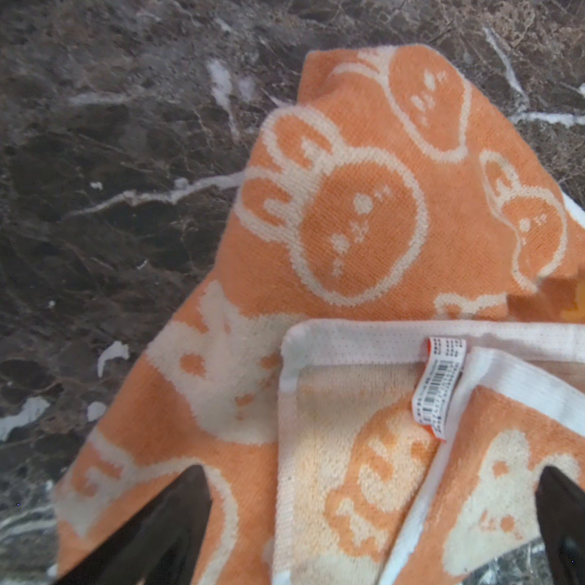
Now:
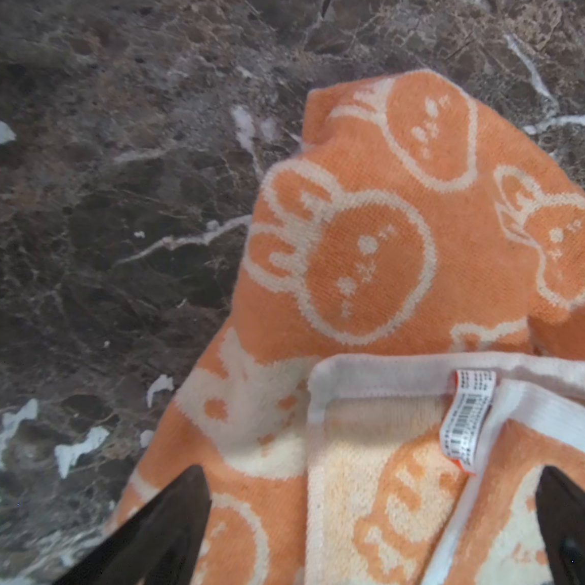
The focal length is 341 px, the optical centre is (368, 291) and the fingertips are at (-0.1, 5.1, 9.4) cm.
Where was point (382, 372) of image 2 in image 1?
[357, 339]
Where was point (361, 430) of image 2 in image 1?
[335, 398]
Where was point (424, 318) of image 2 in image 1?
[410, 285]
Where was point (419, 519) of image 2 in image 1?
[391, 489]
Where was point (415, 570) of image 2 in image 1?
[386, 540]
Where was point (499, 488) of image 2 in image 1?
[468, 452]
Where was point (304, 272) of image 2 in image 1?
[299, 224]
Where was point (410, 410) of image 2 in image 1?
[384, 378]
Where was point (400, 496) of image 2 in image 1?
[372, 466]
